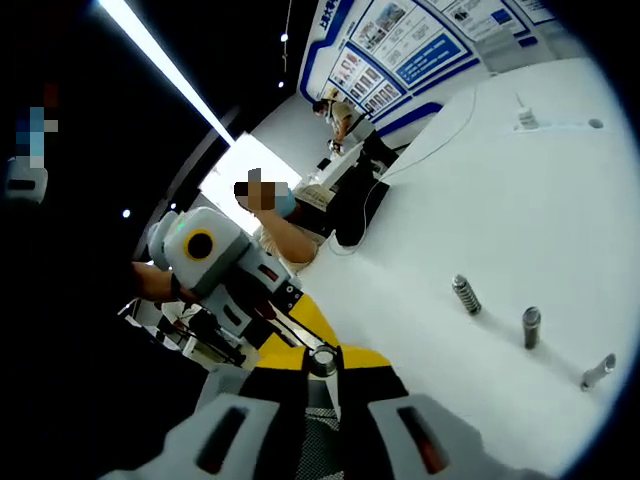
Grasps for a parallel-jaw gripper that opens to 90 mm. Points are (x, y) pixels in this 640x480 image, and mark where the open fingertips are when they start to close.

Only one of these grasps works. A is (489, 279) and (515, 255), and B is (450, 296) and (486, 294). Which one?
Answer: B

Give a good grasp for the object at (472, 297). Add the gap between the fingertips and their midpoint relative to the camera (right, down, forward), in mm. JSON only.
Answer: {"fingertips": [[452, 308], [482, 285]], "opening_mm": 37, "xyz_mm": [137, 47, 163]}

